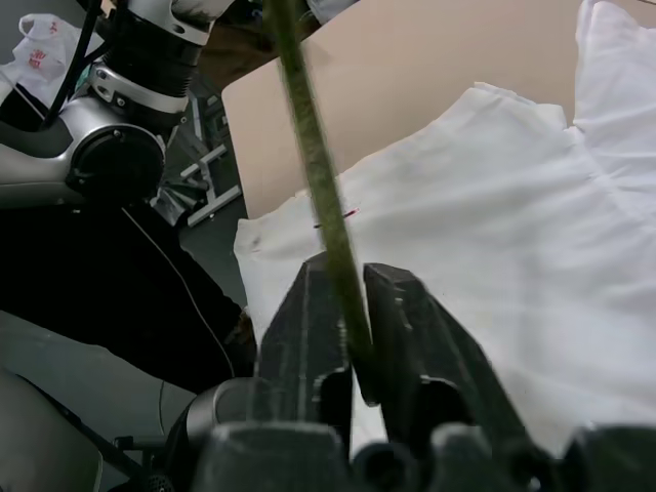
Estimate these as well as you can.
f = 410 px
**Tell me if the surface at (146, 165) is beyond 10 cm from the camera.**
Yes

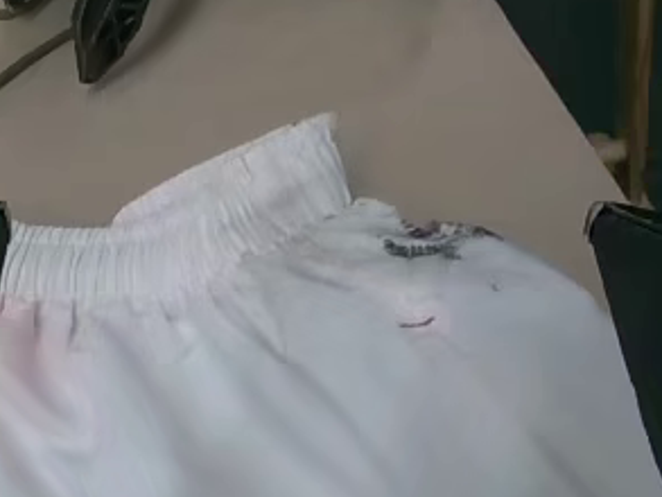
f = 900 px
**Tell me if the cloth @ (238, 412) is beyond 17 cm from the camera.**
Yes

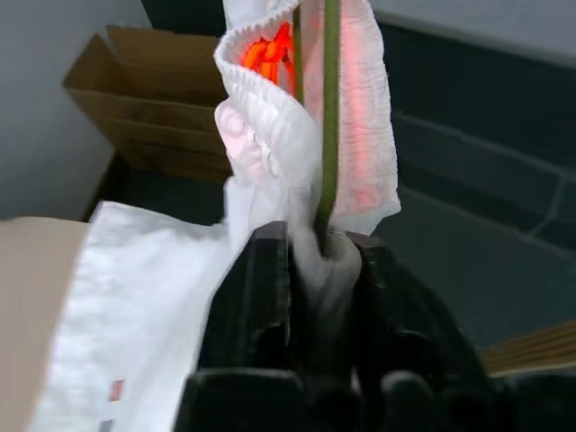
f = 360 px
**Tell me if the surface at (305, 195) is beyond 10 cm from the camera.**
No

